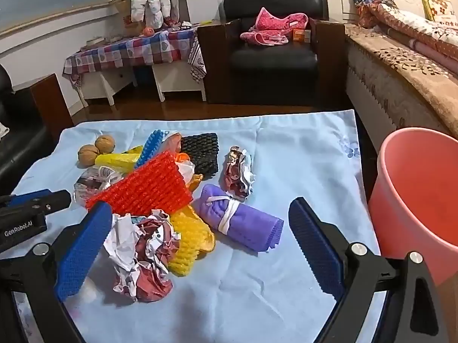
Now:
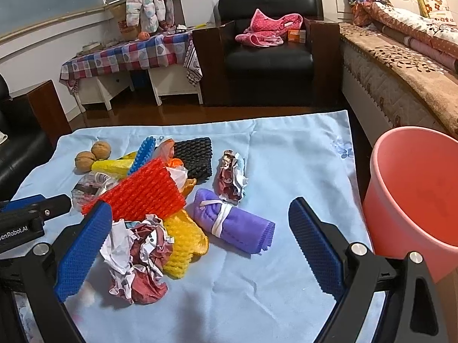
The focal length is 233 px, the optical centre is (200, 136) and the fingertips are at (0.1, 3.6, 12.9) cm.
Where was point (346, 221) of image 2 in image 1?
[353, 220]
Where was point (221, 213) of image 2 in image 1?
[228, 210]
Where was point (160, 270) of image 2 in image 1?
[165, 267]
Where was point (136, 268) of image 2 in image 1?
[141, 264]
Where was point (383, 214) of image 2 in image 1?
[389, 214]
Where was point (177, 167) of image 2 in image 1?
[184, 162]
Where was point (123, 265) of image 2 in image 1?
[128, 261]
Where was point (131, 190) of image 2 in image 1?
[138, 184]
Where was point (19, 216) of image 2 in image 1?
[23, 211]
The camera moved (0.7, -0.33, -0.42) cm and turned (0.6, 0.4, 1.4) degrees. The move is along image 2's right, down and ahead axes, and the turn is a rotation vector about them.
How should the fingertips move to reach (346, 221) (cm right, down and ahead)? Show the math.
In image 1: (353, 220)
Lens distortion: too large to triangulate
Estimated depth ≈ 19.4 cm
Right of the camera ≈ 15.0 cm
Down from the camera ≈ 8.7 cm
Offset = (right, down, depth) − fingertips = (15.0, 8.7, 19.4) − (0.1, 3.6, 12.9) = (14.9, 5.1, 6.5) cm
Between the fingers? no
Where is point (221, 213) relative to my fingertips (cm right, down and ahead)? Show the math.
In image 1: (228, 210)
Lens distortion: small
Without the rotation = (228, 210) rotated by (-0.6, -0.4, -1.4) degrees = (228, 212)
Shift in x = 228 − 221 = 7 px, too small to triangulate
Estimated depth ≈ 22.1 cm
Right of the camera ≈ 2.1 cm
Down from the camera ≈ 7.6 cm
Offset = (right, down, depth) − fingertips = (2.1, 7.6, 22.1) − (0.1, 3.6, 12.9) = (2.0, 4.0, 9.2) cm
Between the fingers? no
